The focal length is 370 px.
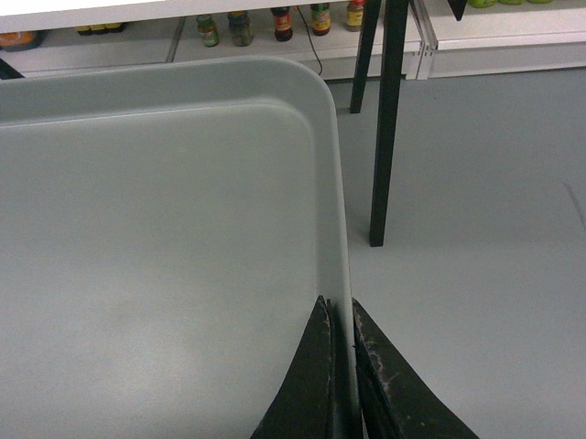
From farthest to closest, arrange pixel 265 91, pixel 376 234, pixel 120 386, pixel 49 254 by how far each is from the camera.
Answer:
pixel 376 234, pixel 265 91, pixel 49 254, pixel 120 386

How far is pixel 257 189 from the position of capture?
0.132 metres

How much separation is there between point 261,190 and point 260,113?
36mm

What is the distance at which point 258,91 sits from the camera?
0.146 metres

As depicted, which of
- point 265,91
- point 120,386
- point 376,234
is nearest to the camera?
point 120,386

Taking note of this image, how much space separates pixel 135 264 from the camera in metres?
0.116

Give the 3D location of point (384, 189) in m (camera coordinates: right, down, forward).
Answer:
(0.214, -0.091, 0.929)

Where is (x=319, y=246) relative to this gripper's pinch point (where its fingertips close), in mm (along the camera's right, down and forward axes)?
(-3, -16, 17)

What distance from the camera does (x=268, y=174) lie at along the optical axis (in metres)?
0.135

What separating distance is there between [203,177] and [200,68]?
4.3cm

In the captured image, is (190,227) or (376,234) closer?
(190,227)

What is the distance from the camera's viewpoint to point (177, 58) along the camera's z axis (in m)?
1.349

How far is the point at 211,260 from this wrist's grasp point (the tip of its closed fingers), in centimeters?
4.2

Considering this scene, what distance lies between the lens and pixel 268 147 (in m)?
0.140

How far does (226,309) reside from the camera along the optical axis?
0.108 metres

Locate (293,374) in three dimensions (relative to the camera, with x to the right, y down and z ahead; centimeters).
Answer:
(-0.1, 2.9, 7.0)

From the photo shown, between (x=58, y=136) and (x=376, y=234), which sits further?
(x=376, y=234)

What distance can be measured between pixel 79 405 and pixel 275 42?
143.9cm

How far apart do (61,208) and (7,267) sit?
0.026 meters

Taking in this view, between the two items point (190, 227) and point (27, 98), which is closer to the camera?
point (190, 227)

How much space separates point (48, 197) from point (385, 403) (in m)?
0.137

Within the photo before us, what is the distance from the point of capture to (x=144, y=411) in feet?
0.313

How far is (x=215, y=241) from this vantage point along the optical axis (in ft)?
0.395

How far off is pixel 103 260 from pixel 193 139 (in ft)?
0.186

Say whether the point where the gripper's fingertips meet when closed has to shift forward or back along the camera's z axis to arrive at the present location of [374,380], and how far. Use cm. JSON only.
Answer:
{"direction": "back", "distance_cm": 3.0}

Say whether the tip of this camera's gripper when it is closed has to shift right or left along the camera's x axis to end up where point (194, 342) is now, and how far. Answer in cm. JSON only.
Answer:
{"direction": "left", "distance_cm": 3.9}

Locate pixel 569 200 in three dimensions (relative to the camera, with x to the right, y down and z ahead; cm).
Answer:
(81.2, -7.4, 109.1)
